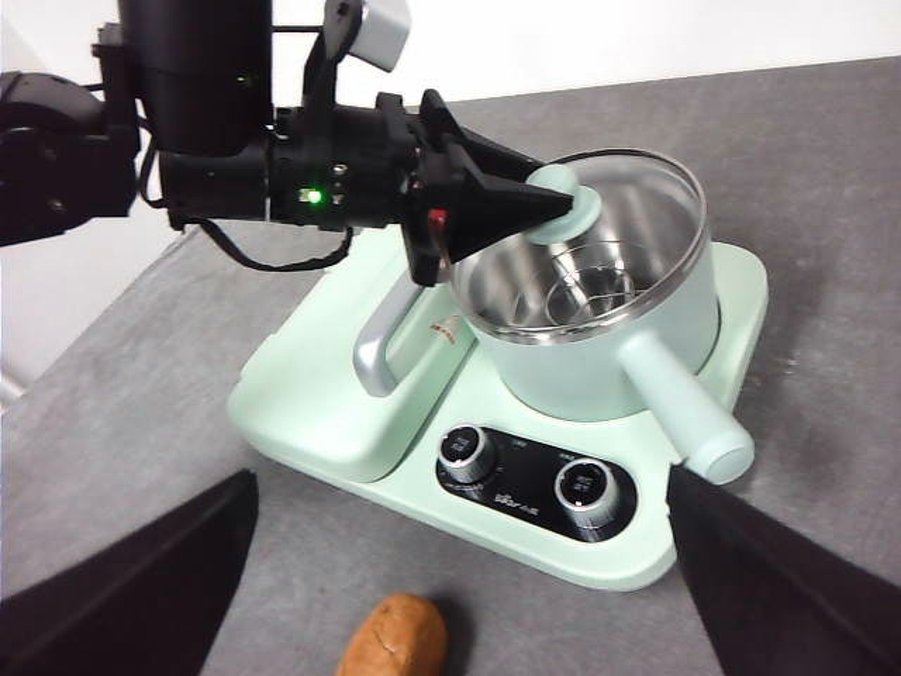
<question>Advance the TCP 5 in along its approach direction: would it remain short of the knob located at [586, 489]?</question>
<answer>Yep.</answer>
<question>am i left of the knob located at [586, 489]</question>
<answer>Yep.</answer>
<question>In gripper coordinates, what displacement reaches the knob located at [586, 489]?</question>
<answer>2.7 in right, 5.3 in down, 7.6 in forward.</answer>
